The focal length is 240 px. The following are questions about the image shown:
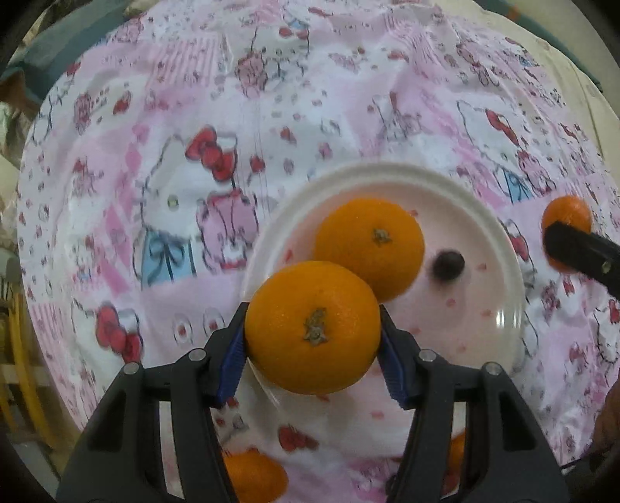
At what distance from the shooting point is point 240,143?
16.8 centimetres

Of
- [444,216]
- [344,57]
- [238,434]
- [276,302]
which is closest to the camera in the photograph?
[276,302]

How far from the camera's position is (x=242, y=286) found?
0.426 feet

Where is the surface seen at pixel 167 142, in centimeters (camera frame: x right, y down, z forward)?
(-13.1, -9.7, 17.4)

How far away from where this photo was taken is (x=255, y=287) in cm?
13.2

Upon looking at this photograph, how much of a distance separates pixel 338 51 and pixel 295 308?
291 mm

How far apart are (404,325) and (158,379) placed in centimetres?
14.5

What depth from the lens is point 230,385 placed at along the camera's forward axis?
70 mm

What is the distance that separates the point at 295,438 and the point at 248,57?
36.4cm

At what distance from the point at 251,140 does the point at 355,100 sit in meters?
0.097

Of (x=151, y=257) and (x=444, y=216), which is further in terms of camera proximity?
(x=444, y=216)

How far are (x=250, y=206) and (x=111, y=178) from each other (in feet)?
0.470

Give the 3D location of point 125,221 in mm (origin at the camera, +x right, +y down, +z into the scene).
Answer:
(-144, -21, 144)

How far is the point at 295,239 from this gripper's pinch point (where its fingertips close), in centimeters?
4.5

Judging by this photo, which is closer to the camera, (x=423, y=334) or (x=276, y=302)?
(x=276, y=302)

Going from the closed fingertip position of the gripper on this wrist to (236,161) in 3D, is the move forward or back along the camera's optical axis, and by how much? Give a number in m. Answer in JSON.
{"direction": "forward", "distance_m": 0.034}

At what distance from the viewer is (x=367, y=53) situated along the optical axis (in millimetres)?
213

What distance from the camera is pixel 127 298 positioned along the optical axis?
0.427 feet

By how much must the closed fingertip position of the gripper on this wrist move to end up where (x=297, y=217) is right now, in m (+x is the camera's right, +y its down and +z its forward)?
(-0.009, -0.054, 0.018)

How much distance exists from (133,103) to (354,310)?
0.948 ft

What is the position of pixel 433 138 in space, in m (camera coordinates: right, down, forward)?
(0.115, -0.103, 0.187)

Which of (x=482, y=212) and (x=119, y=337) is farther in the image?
(x=482, y=212)

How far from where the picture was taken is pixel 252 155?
0.544 ft

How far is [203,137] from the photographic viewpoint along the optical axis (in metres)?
0.168

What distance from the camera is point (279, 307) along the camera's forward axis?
0.087 m

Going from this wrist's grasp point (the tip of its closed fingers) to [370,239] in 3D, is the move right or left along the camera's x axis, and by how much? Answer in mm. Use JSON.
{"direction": "right", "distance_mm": 28}

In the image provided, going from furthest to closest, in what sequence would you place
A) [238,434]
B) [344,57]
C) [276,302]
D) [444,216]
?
[344,57] → [444,216] → [238,434] → [276,302]
